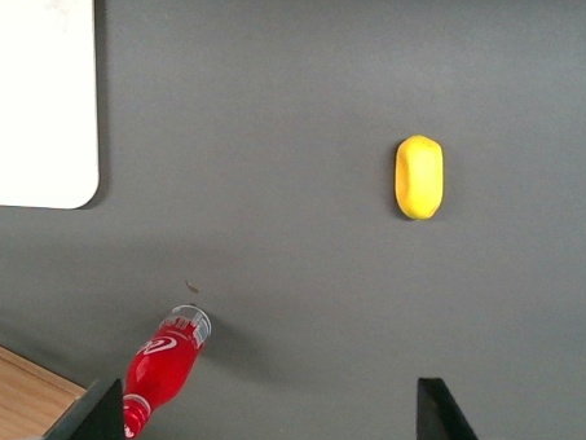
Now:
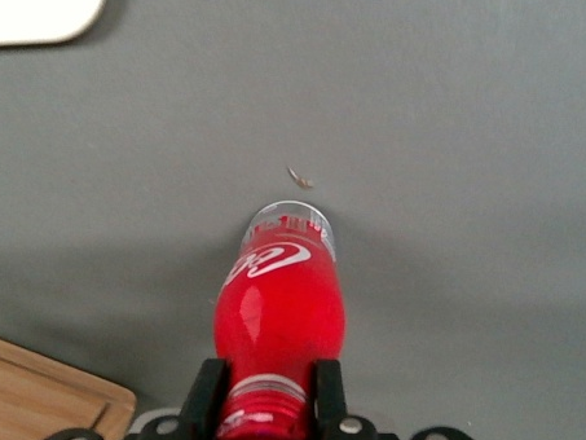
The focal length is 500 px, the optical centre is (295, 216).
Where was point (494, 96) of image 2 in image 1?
[296, 255]
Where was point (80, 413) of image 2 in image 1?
[62, 402]
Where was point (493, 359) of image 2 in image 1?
[296, 395]
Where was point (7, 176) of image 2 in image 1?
[36, 270]
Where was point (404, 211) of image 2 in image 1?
[247, 310]
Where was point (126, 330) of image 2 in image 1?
[92, 359]
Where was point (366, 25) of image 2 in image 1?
[230, 215]
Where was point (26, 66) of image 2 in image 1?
[53, 217]
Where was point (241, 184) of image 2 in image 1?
[161, 287]
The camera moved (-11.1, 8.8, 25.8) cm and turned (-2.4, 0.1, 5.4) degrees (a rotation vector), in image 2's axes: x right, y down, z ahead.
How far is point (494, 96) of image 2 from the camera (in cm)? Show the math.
Match in image 1: (296, 255)
Lens distortion: small
With the camera's turn undone = (296, 255) rotated by (2.4, -0.1, -5.4) degrees = (298, 234)
Shift in x = 298 - 494 = -196 px
Pixels from centre = 298 - 295 = 3 px
Depth = (focal length × move right - pixels from centre × move ahead) / shift = (500 × (-11.1) - 3 × 25.8) / (-196) = (-5550 - 77.4) / (-196) = -5627.4 / (-196) = 28.7 cm
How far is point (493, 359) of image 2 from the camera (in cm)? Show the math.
Match in image 1: (296, 395)
Lens distortion: small
With the camera's turn undone = (296, 395) rotated by (2.4, -0.1, -5.4) degrees = (311, 371)
Shift in x = 311 - 493 = -182 px
Pixels from centre = 311 - 295 = 16 px
Depth = (focal length × move right - pixels from centre × move ahead) / shift = (500 × (-11.1) - 16 × 25.8) / (-182) = (-5550 - 412.8) / (-182) = -5962.8 / (-182) = 32.8 cm
